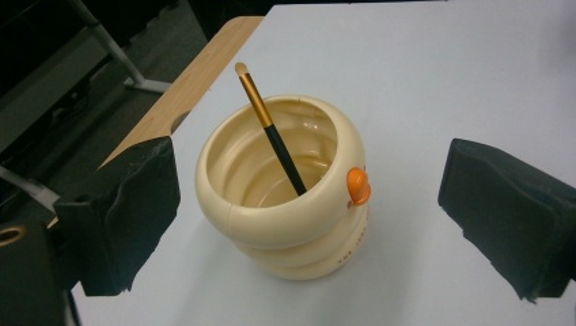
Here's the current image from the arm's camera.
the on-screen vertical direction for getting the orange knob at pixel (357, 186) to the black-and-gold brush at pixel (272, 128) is up
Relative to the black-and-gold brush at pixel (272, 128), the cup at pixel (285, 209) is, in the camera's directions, 0.4 in right, 1.8 in down and 1.8 in back.
